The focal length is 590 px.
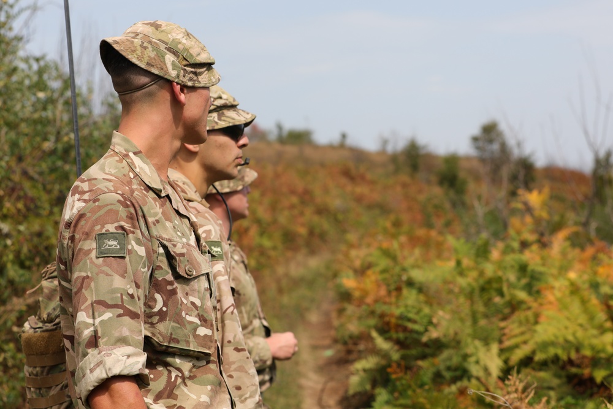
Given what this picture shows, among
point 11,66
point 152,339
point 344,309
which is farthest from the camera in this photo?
point 344,309

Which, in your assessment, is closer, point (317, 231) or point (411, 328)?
point (411, 328)

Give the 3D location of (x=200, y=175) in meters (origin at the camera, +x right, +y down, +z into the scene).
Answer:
(-0.55, -0.15, 3.01)

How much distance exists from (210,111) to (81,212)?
1.59 meters

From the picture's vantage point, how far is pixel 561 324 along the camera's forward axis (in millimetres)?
4453

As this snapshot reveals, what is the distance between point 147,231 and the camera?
5.72ft

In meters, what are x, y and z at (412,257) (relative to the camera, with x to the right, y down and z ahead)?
(1.40, 0.70, 7.76)

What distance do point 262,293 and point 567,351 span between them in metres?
6.11

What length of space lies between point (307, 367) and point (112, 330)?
22.0 feet

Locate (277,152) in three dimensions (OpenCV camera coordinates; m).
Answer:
(-1.77, -3.20, 36.50)

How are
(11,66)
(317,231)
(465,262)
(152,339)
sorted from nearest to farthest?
(152,339) → (11,66) → (465,262) → (317,231)

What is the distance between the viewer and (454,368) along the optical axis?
5219 millimetres

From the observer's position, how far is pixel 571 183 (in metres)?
9.32

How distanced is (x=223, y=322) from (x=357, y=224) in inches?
666

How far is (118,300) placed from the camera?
1.58 metres

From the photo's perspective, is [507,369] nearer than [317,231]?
Yes

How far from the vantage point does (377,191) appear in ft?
79.6

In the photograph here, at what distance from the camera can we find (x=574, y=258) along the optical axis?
633 centimetres

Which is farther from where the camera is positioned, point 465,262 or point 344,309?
point 344,309

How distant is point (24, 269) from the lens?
4.72 meters

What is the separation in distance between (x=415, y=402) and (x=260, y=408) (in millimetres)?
2527

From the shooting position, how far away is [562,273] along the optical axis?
584cm

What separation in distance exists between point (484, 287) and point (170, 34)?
436 cm
